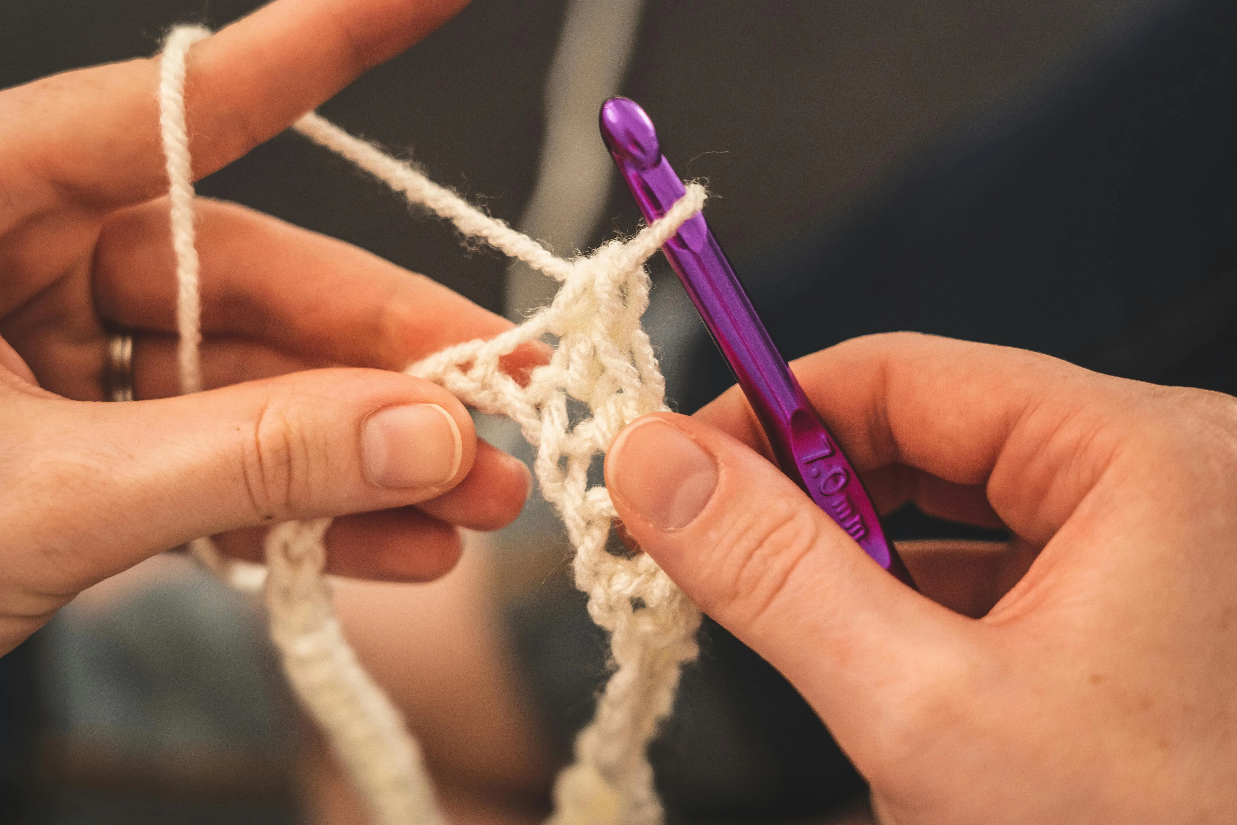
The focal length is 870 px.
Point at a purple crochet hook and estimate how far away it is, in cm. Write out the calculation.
Location: (745, 339)
Endpoints: (607, 101), (908, 584)
Size in the image = sqrt((908 - 607)^2 + (584 - 101)^2) = 569 px
Physical size: about 7.7 cm
Depth = focal length * physical size / size in the image = 870 * 7.7 / 569 = 11.8 cm
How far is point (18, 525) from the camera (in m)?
0.110
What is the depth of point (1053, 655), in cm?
10.1
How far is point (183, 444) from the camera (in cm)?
11.3
